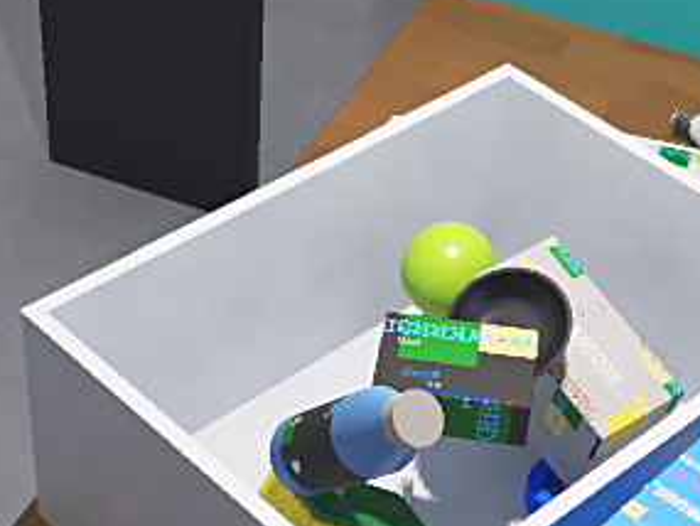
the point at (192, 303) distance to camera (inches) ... 42
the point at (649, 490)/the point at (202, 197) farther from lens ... point at (202, 197)
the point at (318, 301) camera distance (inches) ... 46
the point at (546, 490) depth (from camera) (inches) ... 44
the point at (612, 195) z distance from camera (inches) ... 45
